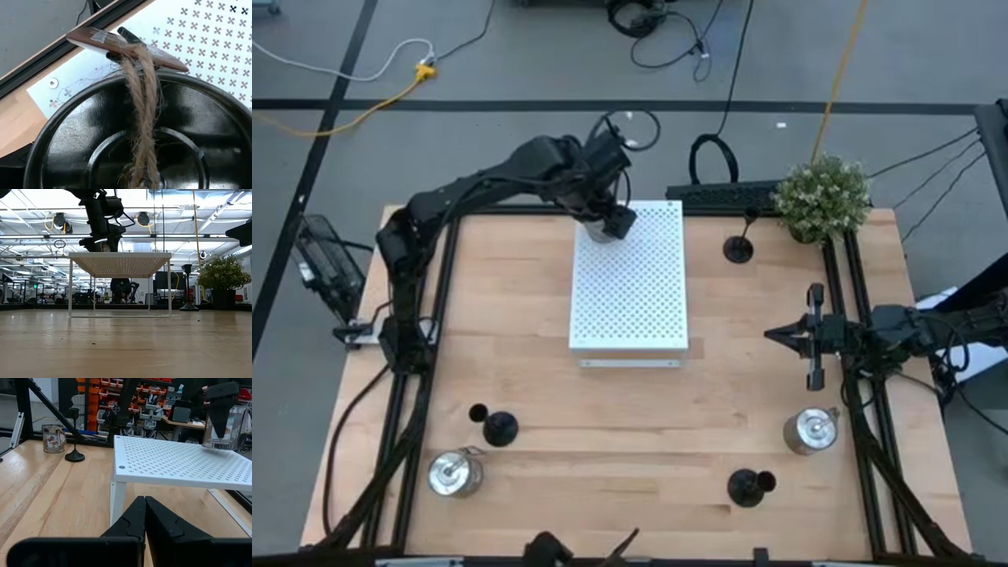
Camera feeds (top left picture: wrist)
> The white perforated board at pixel (221,48) vs the surface at (120,163), which is nearer the lens?
the surface at (120,163)
> Straight-line distance, the white perforated board at pixel (221,48) to the surface at (126,115) in centimeters?
about 12.7 cm
> Tell which is farther away: the surface at (4,151) or the surface at (62,8).
the surface at (62,8)
> Can you tell how far the surface at (119,108) is from the camera in centimeters?
about 8.1 cm
> Looking at this photo, what's the depth of the surface at (126,115) in centimeters?
about 8.2 cm
